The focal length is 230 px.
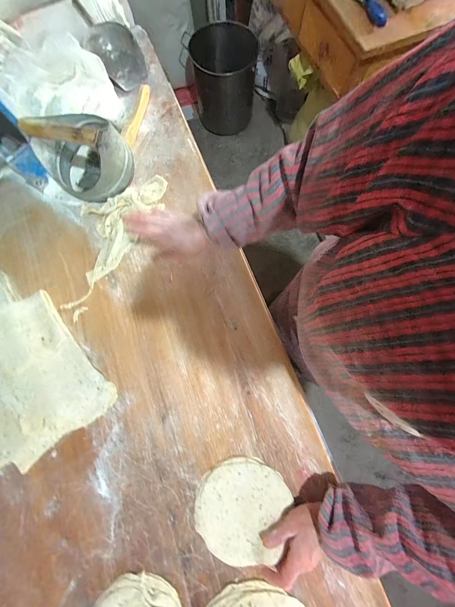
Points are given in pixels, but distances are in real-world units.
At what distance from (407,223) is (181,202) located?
19.99 inches

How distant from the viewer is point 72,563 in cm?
42.0

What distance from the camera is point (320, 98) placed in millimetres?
1160

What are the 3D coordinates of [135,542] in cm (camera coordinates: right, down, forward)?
(-16.5, 42.8, 41.8)

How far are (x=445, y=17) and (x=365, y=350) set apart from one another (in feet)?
4.075

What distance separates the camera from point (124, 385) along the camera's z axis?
1.547ft

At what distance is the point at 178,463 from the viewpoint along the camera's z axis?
44.3cm

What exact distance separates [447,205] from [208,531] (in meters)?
0.554

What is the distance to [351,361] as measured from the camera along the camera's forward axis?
0.685 ft

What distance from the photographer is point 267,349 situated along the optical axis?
475mm

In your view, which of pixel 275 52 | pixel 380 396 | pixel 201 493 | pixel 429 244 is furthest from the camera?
pixel 275 52

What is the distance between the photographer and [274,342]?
0.478 metres

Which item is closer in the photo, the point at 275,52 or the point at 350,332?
the point at 350,332

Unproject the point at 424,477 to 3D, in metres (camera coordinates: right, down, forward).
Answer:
(0.186, 0.165, 0.220)

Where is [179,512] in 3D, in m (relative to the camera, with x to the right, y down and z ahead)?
(-0.089, 0.383, 0.427)

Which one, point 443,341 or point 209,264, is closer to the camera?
point 443,341

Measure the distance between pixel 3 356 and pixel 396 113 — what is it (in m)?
0.678

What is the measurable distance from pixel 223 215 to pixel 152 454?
46.2cm

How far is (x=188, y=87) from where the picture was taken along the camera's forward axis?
1.775 metres

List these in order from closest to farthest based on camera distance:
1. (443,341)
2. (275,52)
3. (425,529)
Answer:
(443,341) < (425,529) < (275,52)

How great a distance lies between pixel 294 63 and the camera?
1066 mm

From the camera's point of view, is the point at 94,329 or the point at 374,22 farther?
the point at 374,22

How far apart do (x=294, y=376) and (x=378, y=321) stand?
1.022ft
